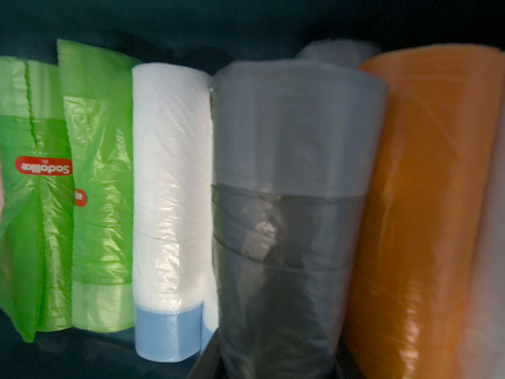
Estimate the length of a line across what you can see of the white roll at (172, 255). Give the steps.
Real size ≈ 14.7 cm
Opposite edges: (172, 64), (173, 361)
Apparent size = √((173 - 172)² + (361 - 64)²) = 297 px
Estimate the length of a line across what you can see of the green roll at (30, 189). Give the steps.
Real size ≈ 14.5 cm
Opposite edges: (29, 342), (31, 60)
Apparent size = √((31 - 29)² + (342 - 60)²) = 282 px
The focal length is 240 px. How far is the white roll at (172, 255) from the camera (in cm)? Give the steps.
Distance from the camera = focal length × real size / apparent size = 240 × 14.7 / 297 = 11.9 cm
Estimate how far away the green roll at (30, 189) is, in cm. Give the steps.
Distance from the camera = focal length × real size / apparent size = 240 × 14.5 / 282 = 12.3 cm
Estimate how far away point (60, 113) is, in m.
0.129
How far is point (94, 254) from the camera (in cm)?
13.8
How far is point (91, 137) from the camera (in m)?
0.126
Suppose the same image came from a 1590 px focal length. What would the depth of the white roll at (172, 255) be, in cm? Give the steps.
Distance from the camera = focal length × real size / apparent size = 1590 × 14.7 / 297 = 78.7 cm
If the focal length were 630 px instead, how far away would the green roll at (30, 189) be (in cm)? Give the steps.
Distance from the camera = focal length × real size / apparent size = 630 × 14.5 / 282 = 32.4 cm
